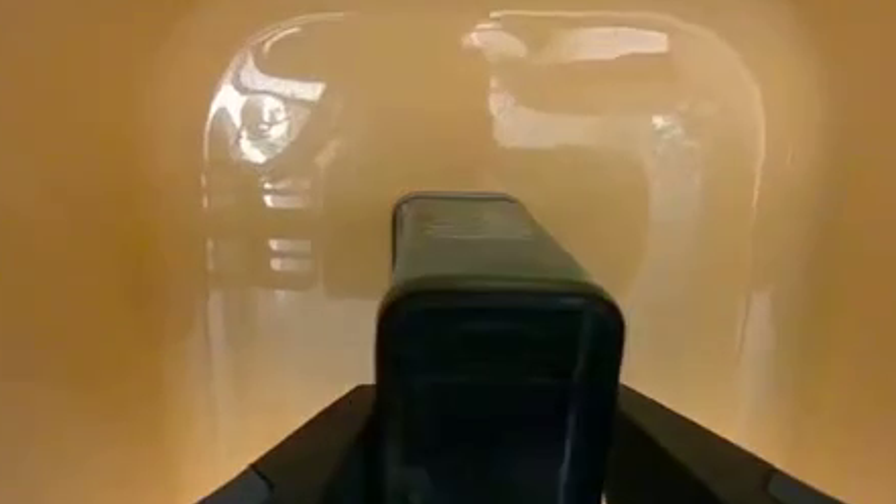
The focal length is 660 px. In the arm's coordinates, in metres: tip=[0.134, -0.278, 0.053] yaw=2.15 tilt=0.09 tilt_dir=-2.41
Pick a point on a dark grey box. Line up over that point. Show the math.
Dark grey box: at (490, 415)
Spot straight below the gripper: (490, 407)
Error right in the picture ≈ -0.002 m
Error up in the picture ≈ 0.010 m
Picture right, in the arm's axes = (cos(yaw), sin(yaw)) = (cos(2.15), sin(2.15)) = (-0.547, 0.837)
Picture up, in the arm's axes = (-sin(yaw), cos(yaw)) = (-0.837, -0.547)
Move = error right × picture right + error up × picture up = -0.002 × (-0.547, 0.837) + 0.010 × (-0.837, -0.547) = (-0.007, -0.007) m
Target = tip + move = (0.134, -0.278) + (-0.007, -0.007) = (0.127, -0.285) m
Distance to move = √((-0.007)² + (-0.007)²) = 0.010 m
Lined up before moving (within 0.02 m)? 0.010 < 0.02, so yes
